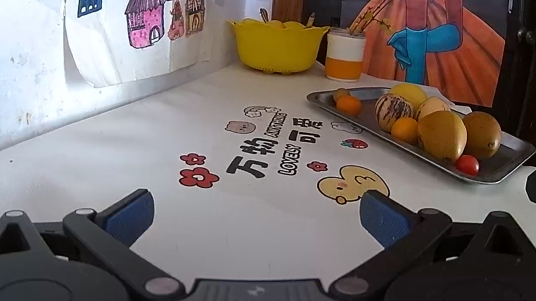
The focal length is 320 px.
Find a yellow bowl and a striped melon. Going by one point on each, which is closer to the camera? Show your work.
Yellow bowl: at (267, 48), depth ≈ 60.8 cm
Striped melon: at (390, 108), depth ≈ 34.6 cm
Depths: 34.6 < 60.8
Answer: striped melon
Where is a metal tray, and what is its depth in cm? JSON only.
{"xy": [514, 151], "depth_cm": 31.0}
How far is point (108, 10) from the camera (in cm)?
30.0
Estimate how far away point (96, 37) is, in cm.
28.6
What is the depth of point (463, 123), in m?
0.303
